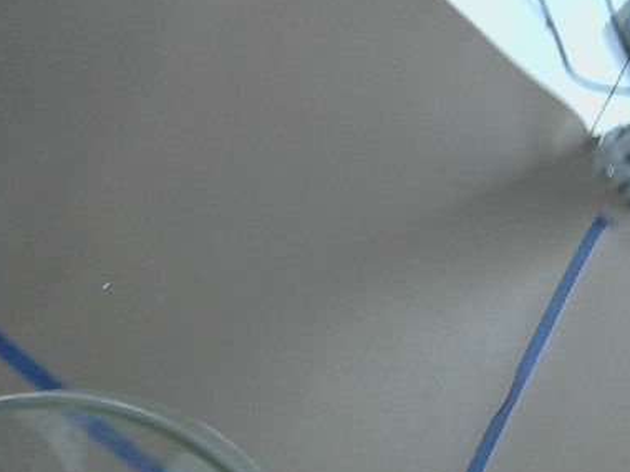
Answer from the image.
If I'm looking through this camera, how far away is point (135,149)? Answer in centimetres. 45.4 cm
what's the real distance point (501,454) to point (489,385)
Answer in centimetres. 4.4 cm
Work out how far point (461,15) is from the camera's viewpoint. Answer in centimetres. 60.1 cm
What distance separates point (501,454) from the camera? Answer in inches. 19.4 in
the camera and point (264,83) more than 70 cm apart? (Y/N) N
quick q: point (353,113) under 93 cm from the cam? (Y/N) Y
